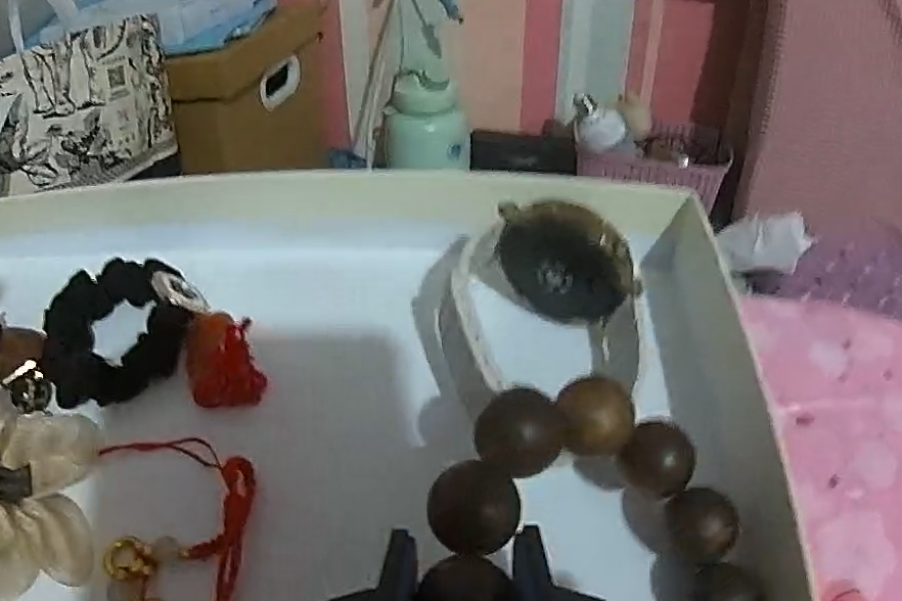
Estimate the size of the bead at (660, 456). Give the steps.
Physical span ~ 1.7 cm
Opposite edges: (640, 490), (678, 427)
Apparent span = sqrt((678 - 640)**2 + (490 - 427)**2) = 74 px
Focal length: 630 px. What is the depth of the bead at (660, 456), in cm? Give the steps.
Distance = focal length * physical span / apparent span = 630 * 1.7 / 74 = 14.5 cm
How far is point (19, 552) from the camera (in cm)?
12.9
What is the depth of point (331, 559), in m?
0.151
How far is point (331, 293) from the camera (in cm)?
21.3
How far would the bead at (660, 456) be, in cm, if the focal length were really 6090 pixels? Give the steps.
Distance = focal length * physical span / apparent span = 6090 * 1.7 / 74 = 139.9 cm
